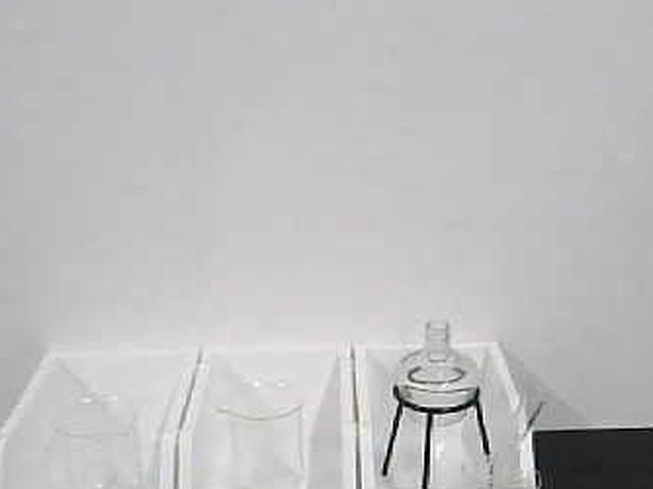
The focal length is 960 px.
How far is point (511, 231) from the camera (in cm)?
97.9
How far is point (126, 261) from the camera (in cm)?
96.3
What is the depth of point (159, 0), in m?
0.87
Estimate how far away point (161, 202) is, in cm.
94.0
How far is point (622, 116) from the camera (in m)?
0.94
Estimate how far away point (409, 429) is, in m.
1.05
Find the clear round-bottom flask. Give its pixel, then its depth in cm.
(435, 386), 90.2 cm
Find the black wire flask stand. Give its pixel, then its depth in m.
(427, 441), 1.032 m
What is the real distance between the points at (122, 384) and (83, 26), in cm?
35.0
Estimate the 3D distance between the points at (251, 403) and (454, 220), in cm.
28.6
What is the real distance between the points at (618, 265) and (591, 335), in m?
0.08
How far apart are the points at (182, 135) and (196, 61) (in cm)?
6.9
